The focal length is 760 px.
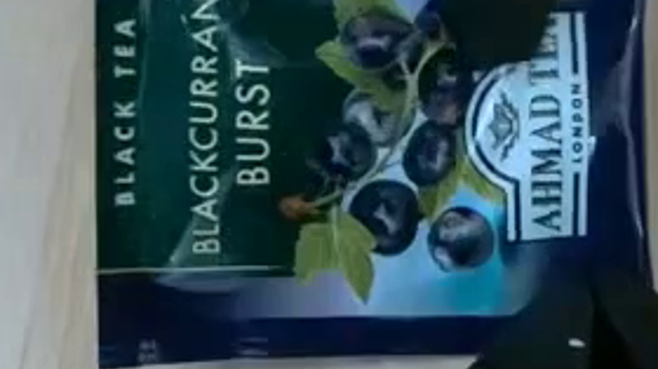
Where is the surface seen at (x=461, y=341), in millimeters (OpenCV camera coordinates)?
(18, 21, 102)

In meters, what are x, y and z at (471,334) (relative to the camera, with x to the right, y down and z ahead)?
(0.019, 0.020, 0.102)

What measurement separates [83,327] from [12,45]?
0.164 ft

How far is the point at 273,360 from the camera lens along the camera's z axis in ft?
0.35

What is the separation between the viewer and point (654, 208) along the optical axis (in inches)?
3.91

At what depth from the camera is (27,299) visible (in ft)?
0.39

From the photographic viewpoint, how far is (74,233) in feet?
0.40

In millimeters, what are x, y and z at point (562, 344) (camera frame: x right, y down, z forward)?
(24, 17, 76)

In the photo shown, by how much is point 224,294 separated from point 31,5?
66 mm

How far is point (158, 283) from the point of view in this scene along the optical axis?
0.339 ft

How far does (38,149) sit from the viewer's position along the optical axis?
0.13m

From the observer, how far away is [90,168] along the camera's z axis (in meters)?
0.12

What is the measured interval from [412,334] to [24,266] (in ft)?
0.19

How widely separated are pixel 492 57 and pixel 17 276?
7.5cm

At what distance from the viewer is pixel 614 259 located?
0.10 metres

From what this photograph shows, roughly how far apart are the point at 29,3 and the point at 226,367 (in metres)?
0.07

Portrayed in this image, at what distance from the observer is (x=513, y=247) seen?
4.01 inches
